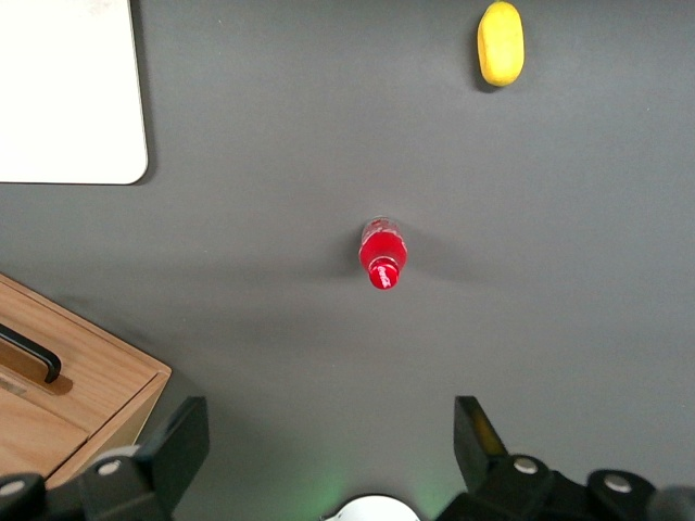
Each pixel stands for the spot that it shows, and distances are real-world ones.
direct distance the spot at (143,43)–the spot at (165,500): 22 in
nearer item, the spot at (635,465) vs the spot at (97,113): the spot at (97,113)
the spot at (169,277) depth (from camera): 23 in
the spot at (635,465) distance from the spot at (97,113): 37 in
